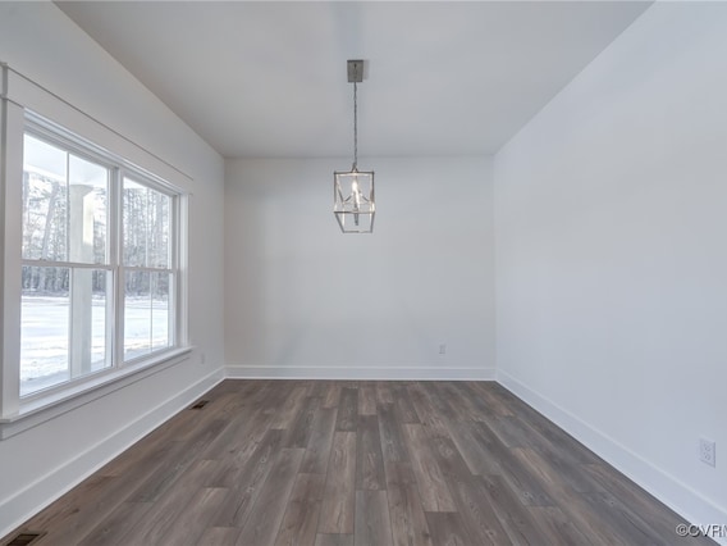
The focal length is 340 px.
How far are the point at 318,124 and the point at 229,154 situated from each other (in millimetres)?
1504

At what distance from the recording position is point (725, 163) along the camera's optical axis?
170cm

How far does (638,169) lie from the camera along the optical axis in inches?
86.1

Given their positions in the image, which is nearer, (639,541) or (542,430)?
(639,541)

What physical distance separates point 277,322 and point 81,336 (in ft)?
7.55

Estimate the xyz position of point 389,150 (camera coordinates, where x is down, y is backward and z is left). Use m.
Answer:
(-1.49, -4.15, -0.31)

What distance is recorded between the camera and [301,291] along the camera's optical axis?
171 inches

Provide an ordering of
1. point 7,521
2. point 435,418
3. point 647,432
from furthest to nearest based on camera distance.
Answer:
point 435,418 > point 647,432 > point 7,521

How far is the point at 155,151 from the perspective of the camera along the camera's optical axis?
112 inches

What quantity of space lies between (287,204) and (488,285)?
109 inches

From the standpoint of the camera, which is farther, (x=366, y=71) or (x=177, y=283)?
(x=177, y=283)

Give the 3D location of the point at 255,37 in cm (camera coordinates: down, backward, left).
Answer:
(-154, -218, 72)

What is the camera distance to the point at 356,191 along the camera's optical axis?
230 centimetres

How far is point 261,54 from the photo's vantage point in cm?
234

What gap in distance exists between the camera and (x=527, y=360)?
11.7 ft

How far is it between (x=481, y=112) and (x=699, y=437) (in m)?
2.84

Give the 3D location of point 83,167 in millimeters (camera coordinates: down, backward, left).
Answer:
(-712, -2189, 1892)

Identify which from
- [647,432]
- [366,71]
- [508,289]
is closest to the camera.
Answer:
[647,432]

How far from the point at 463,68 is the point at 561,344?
2362 mm

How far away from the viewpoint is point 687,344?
187 centimetres

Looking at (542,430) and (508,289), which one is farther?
(508,289)

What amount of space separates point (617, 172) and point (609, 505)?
2021 millimetres

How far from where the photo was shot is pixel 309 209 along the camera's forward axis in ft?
14.3
